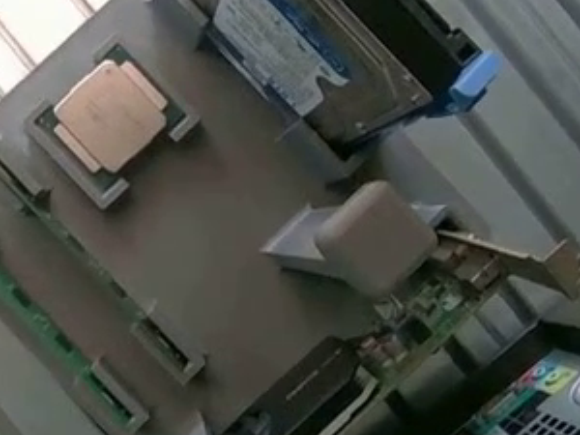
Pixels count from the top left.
**Question:** From the camera's point of view, which is nearer: the ram at (29, 302) or point (424, 74)?
**Answer:** point (424, 74)

**Question:** Need depth of point (314, 182) from the camera. (Unit: centimetres) Just the number.
**Answer:** 38.3

**Question:** Say which is nearer to the lens: point (319, 4) or point (430, 140).
**Answer:** point (319, 4)

**Question:** Work out whether point (225, 138) or point (298, 89) is the more distant one.
**Answer:** point (225, 138)

**Question:** What's the camera's distance to the grey tray at (223, 227) in centimetres? Just the number.
**Answer:** 37.3

**Question:** From this vantage point, how far off is point (20, 14) in centimetres? Just the number.
**Answer:** 36.6

**Question:** How far do you reckon point (424, 74) is from point (20, 14) in centimetres? Just the number.
**Answer:** 22.4

